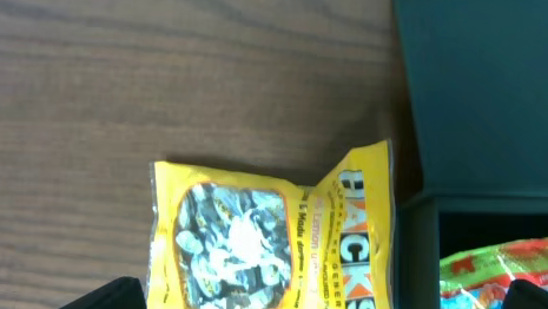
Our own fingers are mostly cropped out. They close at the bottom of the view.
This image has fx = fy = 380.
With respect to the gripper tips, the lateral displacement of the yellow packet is 1.1in left.
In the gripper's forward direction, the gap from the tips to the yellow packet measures 4.2in.
